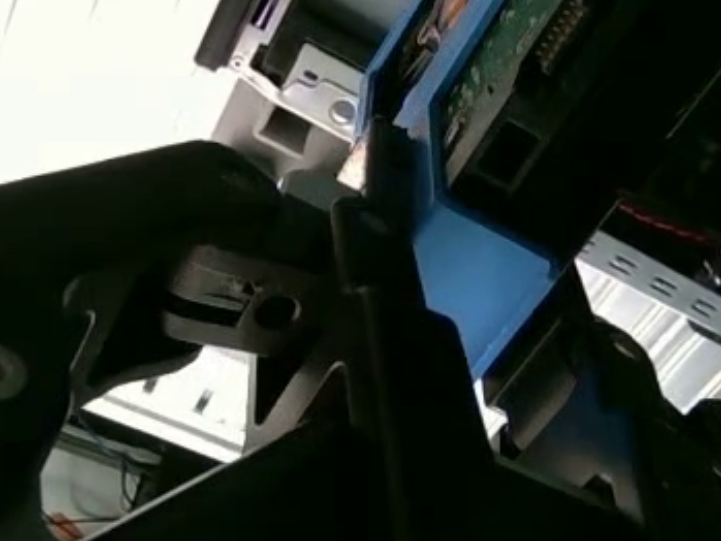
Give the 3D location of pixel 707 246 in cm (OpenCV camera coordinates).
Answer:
(14.7, -1.0, 34.0)

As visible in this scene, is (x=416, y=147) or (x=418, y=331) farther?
(x=416, y=147)

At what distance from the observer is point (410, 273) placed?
10.9 centimetres

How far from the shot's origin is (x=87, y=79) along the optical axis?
18.85 inches

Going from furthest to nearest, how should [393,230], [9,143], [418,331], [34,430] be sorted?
[9,143]
[393,230]
[418,331]
[34,430]

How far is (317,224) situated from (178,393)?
0.512 m

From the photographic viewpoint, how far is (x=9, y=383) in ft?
0.231

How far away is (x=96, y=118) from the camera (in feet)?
1.612

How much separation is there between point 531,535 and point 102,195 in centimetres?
6.0

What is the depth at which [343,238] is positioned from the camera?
0.366ft

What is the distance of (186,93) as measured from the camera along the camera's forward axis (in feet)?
1.578

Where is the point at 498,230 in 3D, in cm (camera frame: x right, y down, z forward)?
(2.1, -0.6, 12.5)

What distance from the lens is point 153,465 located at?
1.447m

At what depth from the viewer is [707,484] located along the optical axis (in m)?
0.092

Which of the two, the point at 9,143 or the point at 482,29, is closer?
the point at 482,29

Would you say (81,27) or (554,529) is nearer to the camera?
(554,529)

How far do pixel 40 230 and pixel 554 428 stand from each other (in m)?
0.075

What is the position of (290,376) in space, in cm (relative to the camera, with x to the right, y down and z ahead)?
(-0.9, 1.4, 11.1)

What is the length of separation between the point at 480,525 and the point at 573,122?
2.59 inches

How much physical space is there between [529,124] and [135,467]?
151.2 centimetres

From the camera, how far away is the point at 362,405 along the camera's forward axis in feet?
0.275

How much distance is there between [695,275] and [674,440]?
0.877 feet

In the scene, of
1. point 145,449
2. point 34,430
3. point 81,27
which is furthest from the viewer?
point 145,449
